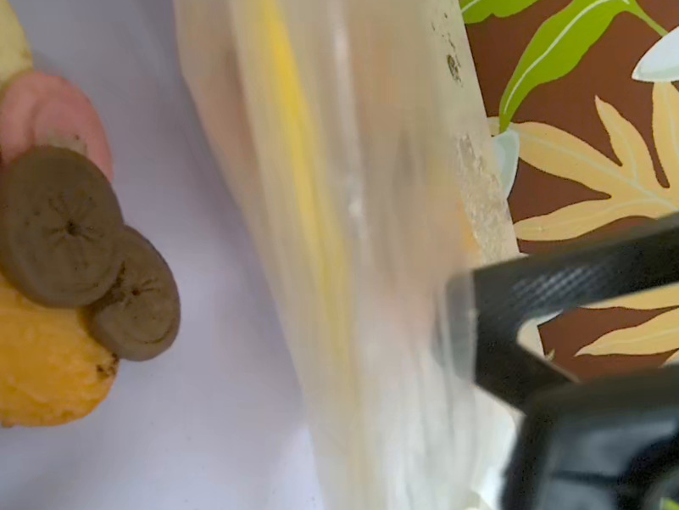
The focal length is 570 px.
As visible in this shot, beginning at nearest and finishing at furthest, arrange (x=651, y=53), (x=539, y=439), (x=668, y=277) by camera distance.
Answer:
(x=539, y=439)
(x=668, y=277)
(x=651, y=53)

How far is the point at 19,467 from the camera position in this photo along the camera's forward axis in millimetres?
113

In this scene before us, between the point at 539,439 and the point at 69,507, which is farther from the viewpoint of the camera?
the point at 69,507

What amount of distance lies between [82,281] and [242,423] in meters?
0.064

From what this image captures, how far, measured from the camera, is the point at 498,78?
19.36 inches

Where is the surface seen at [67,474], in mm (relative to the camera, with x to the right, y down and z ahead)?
(-58, 44, 120)

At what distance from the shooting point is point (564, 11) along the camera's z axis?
1.489ft

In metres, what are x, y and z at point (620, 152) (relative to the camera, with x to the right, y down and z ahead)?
(0.224, -0.073, 0.453)

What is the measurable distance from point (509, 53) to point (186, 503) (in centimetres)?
43.8

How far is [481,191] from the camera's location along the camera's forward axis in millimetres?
390

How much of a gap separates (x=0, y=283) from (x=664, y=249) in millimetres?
122

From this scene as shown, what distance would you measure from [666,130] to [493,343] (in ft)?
1.346

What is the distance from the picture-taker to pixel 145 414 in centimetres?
13.9

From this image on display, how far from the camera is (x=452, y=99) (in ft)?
1.236

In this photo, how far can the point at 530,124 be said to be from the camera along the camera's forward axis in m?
0.485

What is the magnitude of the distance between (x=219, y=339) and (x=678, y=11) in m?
0.414

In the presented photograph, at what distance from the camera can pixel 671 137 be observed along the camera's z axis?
432mm

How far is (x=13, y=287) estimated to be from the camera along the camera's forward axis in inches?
4.43

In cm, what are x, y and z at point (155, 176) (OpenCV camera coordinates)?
(-4.9, -1.8, 15.9)

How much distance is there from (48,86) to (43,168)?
0.019m

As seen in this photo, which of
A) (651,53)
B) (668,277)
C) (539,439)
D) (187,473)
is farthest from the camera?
(651,53)
